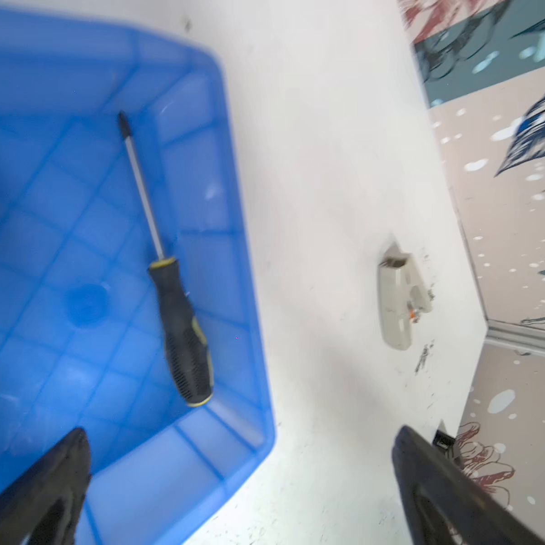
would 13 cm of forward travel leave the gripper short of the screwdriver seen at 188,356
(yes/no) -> no
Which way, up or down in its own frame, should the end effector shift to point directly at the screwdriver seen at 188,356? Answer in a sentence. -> To aim directly at the screwdriver seen at 188,356, the end effector must shift, in its own frame, down.
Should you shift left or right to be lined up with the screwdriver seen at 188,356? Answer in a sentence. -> In this image, the screwdriver seen at 188,356 sits on the gripper's left.
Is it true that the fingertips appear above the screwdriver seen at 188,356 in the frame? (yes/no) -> No.
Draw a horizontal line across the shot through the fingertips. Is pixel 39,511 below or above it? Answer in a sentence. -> In the shot, pixel 39,511 is below the fingertips.
